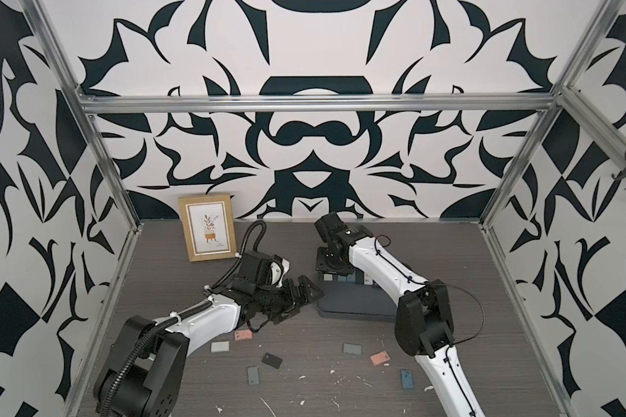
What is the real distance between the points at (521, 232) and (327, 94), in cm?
69.3
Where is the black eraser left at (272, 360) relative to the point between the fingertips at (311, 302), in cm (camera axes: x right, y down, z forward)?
-9.7, 14.8, 3.1
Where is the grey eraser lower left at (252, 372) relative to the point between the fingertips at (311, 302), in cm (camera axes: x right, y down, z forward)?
-14.1, 16.9, 0.1
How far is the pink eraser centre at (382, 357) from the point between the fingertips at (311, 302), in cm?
22.7
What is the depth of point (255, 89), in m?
0.932
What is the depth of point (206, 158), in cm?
109.1
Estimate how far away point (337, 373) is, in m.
0.909
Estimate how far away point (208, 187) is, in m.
1.168
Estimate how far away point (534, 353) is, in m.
0.966
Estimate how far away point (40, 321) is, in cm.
82.9
